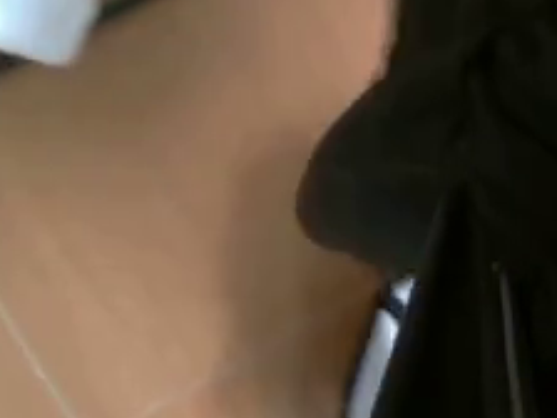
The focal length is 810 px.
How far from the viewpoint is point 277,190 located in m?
1.216

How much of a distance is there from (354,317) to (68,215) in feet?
1.391

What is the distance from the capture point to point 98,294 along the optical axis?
1231 millimetres

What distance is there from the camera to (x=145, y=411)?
123.9 cm

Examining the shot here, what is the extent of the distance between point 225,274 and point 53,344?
25.3cm

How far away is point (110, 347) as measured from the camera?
1.236m

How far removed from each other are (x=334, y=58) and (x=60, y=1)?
17.60 inches

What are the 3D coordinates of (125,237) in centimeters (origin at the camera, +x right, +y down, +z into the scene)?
(-20.6, 4.1, 122.6)

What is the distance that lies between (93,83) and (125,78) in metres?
0.043

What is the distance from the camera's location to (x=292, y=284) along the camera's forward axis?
4.010 feet

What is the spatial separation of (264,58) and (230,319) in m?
0.379

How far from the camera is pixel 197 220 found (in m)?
1.222

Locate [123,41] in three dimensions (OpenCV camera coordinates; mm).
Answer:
(-205, -231, 1207)

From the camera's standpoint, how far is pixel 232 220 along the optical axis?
1.220 metres

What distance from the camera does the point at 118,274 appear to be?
4.034 feet

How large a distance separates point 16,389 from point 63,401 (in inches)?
2.55

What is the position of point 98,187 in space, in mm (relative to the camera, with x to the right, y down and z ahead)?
(-241, -29, 1223)

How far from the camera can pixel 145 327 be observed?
123.3 cm
